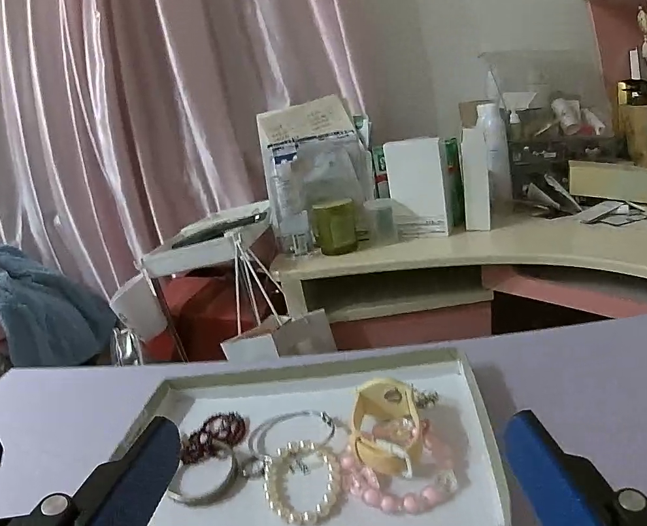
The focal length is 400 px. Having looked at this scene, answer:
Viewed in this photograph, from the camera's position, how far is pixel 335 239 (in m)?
0.745

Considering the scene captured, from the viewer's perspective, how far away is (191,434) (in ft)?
1.094

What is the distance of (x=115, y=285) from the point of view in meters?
1.160

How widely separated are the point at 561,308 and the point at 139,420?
0.698 metres

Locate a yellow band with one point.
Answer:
(384,428)

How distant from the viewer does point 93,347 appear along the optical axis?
3.573 feet

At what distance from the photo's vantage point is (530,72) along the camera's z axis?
0.874 metres

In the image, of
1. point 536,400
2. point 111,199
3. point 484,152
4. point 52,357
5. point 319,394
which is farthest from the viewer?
point 111,199

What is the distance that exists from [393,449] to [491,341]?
19.3 centimetres

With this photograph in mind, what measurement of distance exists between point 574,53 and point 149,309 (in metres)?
1.218

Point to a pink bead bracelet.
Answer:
[410, 497]

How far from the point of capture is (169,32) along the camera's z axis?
878 mm

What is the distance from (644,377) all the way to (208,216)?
1.018m

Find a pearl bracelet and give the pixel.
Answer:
(304, 487)

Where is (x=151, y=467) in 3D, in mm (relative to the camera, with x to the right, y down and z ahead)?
(-45, 51, 87)

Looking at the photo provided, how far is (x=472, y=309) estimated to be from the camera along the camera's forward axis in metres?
0.717

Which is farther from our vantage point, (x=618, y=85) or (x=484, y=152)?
(x=618, y=85)

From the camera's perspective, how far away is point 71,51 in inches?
35.26

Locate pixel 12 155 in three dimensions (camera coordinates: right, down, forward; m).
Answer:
(-1.096, -0.411, 1.077)

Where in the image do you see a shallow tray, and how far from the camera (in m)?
(487, 442), 0.242 m

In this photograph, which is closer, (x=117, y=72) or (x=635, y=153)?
(x=635, y=153)
